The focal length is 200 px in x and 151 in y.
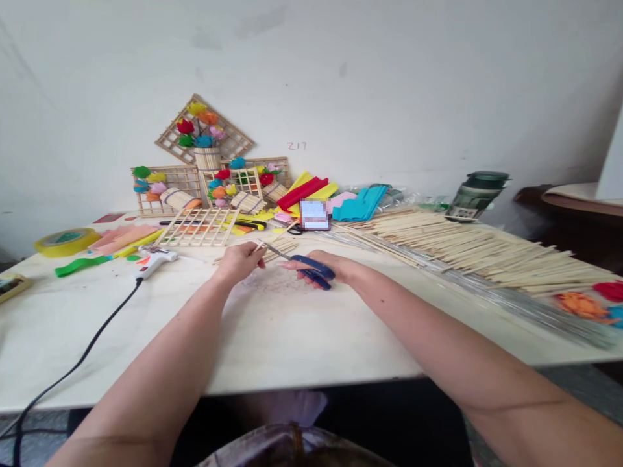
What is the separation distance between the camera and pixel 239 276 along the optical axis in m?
0.29

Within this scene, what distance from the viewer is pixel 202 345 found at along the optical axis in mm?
207

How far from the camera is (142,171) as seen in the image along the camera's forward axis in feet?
1.77

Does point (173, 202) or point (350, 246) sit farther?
point (173, 202)

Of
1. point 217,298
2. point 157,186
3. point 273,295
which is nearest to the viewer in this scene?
point 217,298

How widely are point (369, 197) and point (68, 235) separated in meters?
0.90

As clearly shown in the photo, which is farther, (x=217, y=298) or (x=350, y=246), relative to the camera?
(x=350, y=246)

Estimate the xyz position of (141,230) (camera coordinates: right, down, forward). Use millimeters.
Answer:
(-489, -10, 504)

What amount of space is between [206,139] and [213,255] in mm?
451

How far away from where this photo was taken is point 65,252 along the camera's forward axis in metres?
0.39

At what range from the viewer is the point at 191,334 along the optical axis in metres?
0.21

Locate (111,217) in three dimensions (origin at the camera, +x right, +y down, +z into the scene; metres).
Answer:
(-0.719, -0.076, 0.607)

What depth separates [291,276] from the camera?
1.294 ft

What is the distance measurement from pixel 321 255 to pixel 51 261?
62.4cm

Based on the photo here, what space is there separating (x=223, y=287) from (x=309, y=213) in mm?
411

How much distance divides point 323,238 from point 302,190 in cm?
24.4

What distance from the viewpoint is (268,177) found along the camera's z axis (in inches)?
25.43

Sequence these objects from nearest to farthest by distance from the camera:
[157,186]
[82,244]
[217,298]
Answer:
[217,298] < [82,244] < [157,186]

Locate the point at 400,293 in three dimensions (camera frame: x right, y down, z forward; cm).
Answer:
(10.7, 9.8, 27.9)

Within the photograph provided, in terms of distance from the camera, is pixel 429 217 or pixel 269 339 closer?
pixel 269 339

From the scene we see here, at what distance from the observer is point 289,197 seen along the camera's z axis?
0.63 meters

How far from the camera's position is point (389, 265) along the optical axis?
1.525ft

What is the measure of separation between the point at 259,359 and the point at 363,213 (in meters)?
0.51
